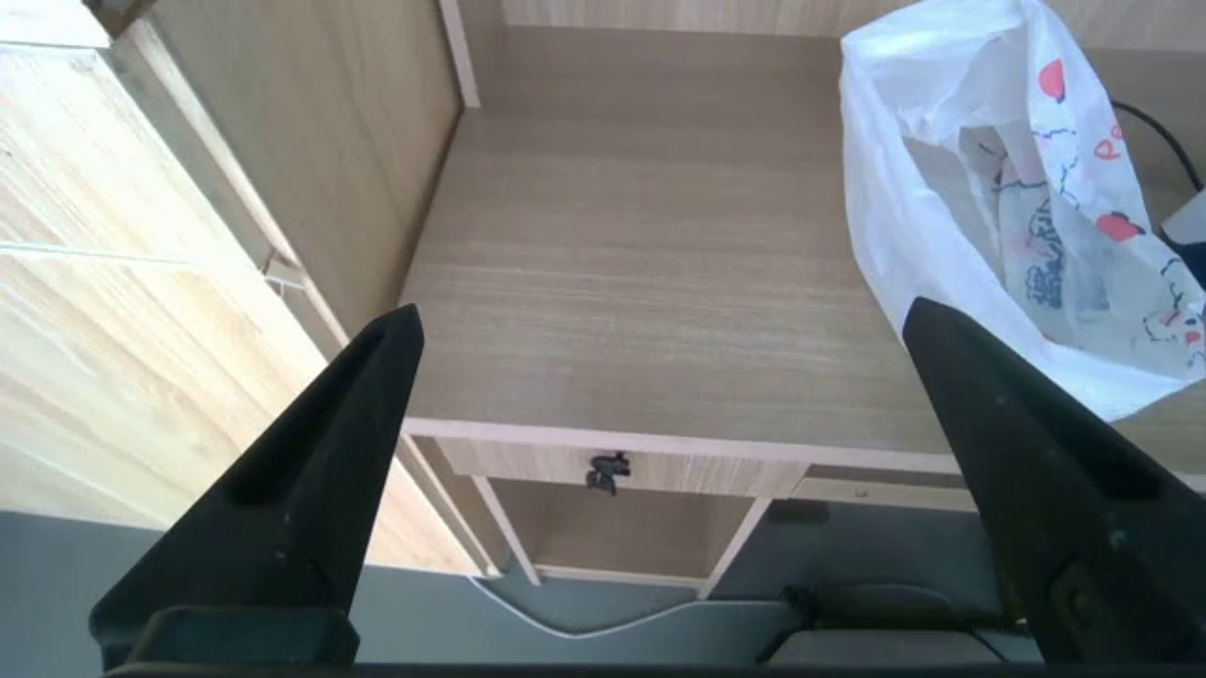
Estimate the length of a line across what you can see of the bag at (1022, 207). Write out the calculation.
Real size ≈ 22.5 cm
Edge pixels: (866, 285), (1130, 155)
Apparent size = sqrt((1130 - 866)^2 + (285 - 155)^2) = 294 px
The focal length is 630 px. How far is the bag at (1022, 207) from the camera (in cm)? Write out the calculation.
Distance = focal length * real size / apparent size = 630 * 22.5 / 294 = 48.2 cm
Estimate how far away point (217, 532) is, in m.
0.077
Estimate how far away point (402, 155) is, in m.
0.482
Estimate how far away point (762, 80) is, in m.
0.626
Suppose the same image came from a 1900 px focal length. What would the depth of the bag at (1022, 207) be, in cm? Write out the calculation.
Distance = focal length * real size / apparent size = 1900 * 22.5 / 294 = 145.4 cm
